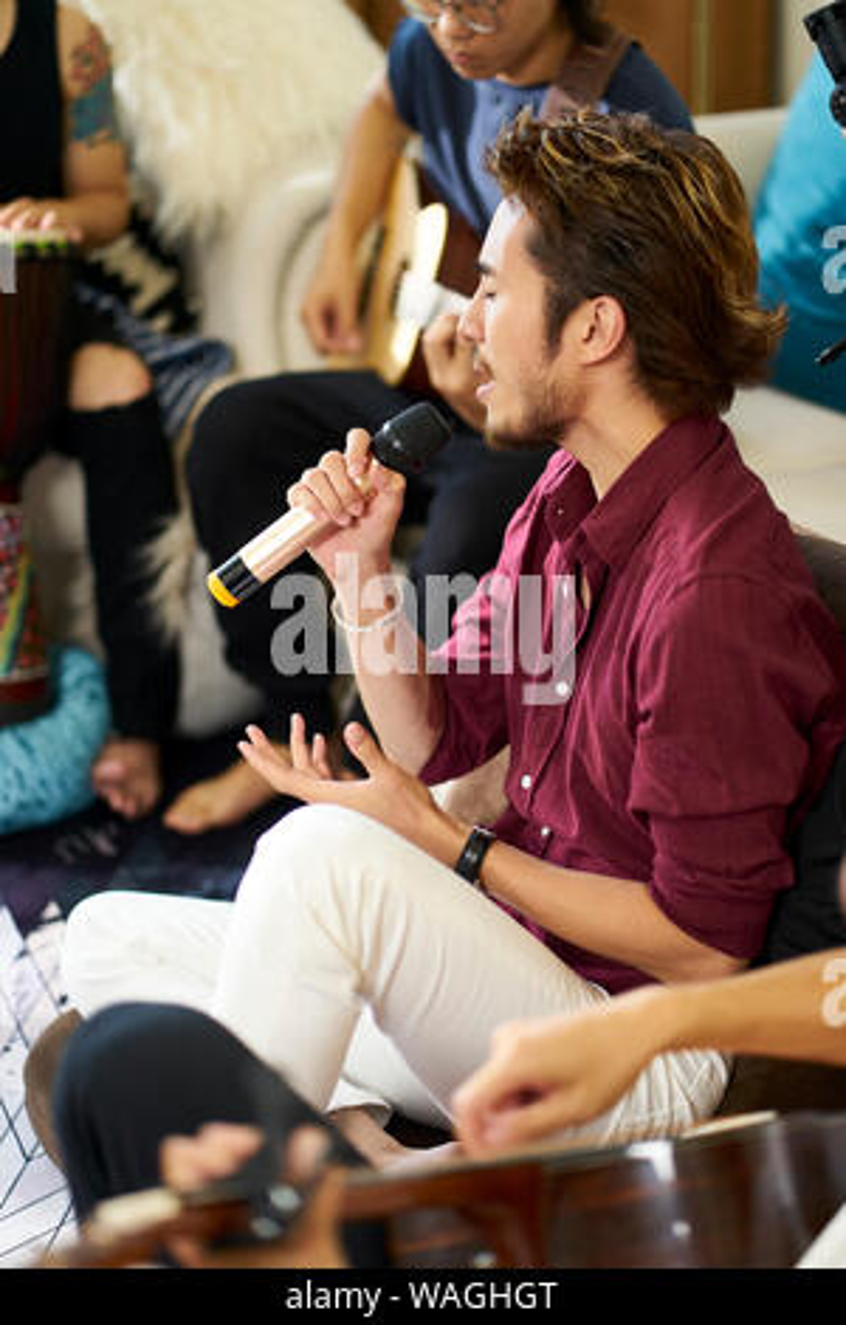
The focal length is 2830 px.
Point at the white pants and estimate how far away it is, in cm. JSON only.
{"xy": [359, 976], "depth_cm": 305.3}
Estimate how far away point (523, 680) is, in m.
3.435
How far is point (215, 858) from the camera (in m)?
4.535
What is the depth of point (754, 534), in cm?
316.3
